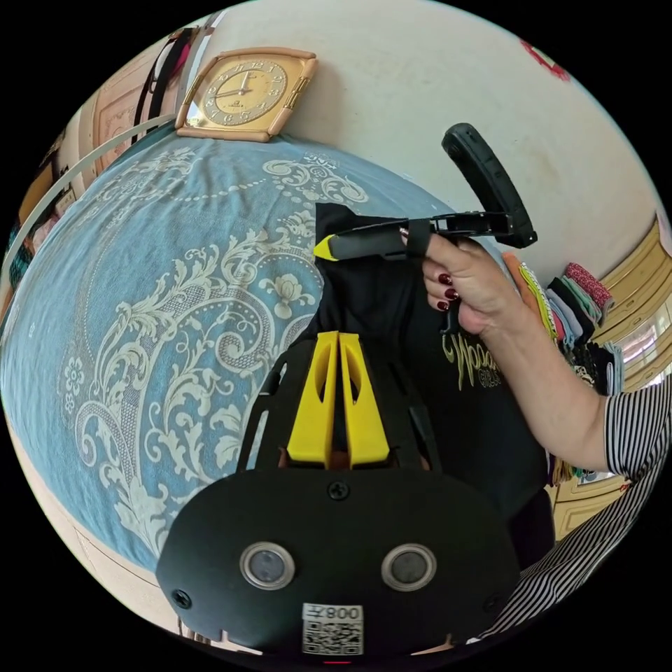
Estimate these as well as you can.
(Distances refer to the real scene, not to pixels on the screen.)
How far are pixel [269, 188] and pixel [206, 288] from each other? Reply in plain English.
The 3D distance between pixel [269, 188] and pixel [206, 288] comes to 271 mm.
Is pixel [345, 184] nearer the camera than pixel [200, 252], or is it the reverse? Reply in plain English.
Of the two, pixel [345, 184] and pixel [200, 252], the one nearest the camera is pixel [200, 252].
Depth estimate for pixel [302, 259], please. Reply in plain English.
The distance between the lens and pixel [302, 259] is 266 mm.
